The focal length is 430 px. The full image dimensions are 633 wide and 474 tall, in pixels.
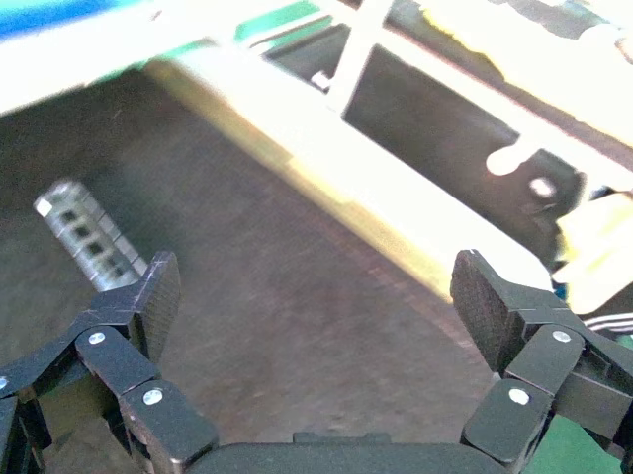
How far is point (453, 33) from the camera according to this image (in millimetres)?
896

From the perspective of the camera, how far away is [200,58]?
51.3cm

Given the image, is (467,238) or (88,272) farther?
(467,238)

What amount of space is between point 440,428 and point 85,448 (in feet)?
0.923

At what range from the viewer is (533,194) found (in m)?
1.359

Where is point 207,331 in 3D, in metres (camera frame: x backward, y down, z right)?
(-0.333, 0.074, -0.086)

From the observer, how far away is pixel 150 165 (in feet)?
1.290

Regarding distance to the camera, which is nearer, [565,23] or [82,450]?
[82,450]

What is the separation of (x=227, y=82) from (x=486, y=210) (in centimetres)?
93.3

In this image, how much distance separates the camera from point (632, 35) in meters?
1.021

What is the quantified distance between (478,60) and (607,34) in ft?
1.463

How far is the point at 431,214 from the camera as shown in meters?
0.533

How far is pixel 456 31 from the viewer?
0.892 meters

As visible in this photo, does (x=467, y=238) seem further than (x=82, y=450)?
Yes

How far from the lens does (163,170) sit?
0.395 m

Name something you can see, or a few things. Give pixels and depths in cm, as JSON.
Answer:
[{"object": "container", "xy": [89, 235], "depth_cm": 32.7}]

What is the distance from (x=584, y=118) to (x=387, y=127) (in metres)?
0.551

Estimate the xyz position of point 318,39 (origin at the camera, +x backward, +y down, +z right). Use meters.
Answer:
(-1.400, -0.639, 0.006)
